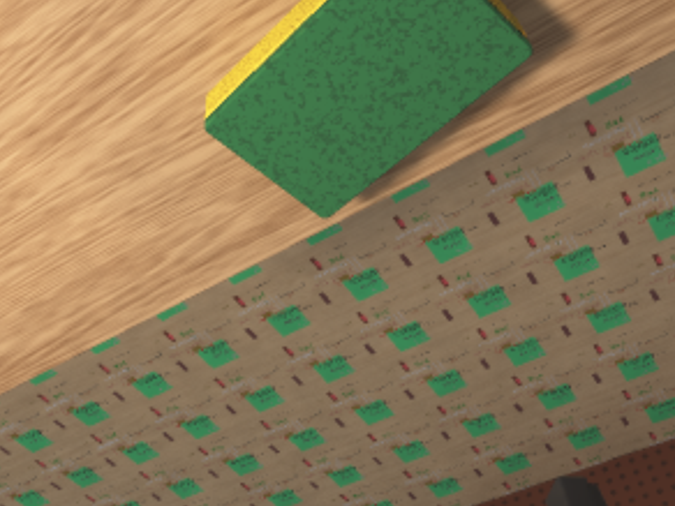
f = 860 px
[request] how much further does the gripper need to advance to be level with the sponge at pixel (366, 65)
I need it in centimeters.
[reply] 21.5 centimeters along the approach axis.
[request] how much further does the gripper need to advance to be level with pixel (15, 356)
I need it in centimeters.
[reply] 24.2 centimeters along the approach axis.
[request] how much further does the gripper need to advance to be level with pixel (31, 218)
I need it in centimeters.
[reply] 24.3 centimeters along the approach axis.
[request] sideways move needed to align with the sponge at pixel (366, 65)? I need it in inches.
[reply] My estimate is 1.9 inches right.
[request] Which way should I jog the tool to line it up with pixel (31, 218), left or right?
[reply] Left, I think.
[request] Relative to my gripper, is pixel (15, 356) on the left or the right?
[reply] I'd say left.
